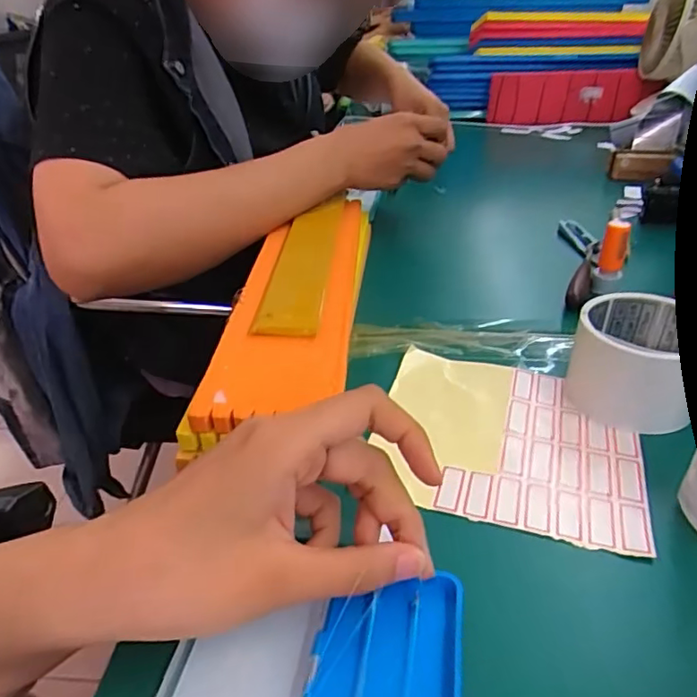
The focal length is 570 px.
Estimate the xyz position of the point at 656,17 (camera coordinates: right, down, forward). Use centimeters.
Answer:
(45.9, -49.3, 85.6)

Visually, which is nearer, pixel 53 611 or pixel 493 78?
pixel 53 611

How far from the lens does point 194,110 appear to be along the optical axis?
0.589m

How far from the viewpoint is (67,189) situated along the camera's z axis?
17.13 inches

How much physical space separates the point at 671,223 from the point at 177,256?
0.503m

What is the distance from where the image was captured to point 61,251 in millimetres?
429

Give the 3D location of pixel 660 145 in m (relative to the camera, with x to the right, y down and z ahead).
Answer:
(0.414, -0.269, 0.761)

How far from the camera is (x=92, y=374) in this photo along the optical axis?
0.763 metres

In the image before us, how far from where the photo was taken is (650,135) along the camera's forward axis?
778mm

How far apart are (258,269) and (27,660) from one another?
300mm

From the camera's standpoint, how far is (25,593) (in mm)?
211

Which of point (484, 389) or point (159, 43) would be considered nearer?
point (484, 389)

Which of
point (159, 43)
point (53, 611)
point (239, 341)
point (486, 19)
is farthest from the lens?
point (486, 19)

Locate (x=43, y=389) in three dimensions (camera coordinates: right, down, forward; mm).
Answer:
(-405, 54, 762)

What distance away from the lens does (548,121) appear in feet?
3.269

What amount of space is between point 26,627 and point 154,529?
0.056 meters

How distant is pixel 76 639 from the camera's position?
20.7 cm

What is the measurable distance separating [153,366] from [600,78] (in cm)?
86.5

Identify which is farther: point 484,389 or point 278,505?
point 484,389

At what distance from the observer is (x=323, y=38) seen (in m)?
0.690

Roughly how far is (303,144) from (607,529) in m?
0.401

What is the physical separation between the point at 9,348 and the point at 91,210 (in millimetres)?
407

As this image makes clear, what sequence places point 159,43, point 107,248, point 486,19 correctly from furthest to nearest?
point 486,19 → point 159,43 → point 107,248
